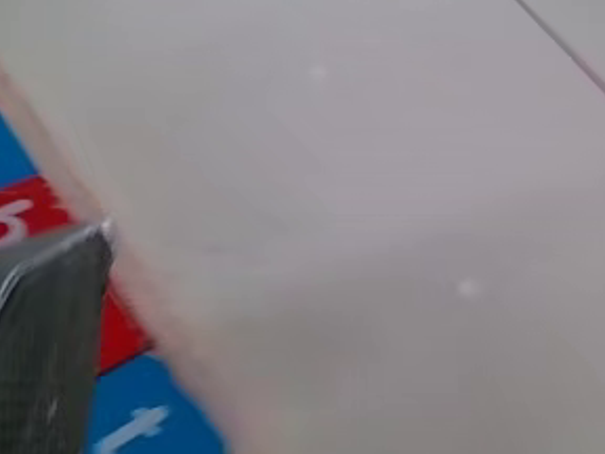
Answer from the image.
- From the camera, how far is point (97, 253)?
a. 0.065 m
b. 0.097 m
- b.
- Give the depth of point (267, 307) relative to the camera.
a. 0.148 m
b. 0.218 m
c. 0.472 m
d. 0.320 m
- b.
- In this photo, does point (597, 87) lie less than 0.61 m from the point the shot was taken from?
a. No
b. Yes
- b.
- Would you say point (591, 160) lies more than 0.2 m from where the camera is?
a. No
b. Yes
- b.
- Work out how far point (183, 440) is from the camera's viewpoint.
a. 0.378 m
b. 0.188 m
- b.
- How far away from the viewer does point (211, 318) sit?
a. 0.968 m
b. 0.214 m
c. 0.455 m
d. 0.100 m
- b.
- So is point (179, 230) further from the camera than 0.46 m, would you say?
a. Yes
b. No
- b.
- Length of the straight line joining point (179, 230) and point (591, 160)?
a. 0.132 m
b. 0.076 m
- a.
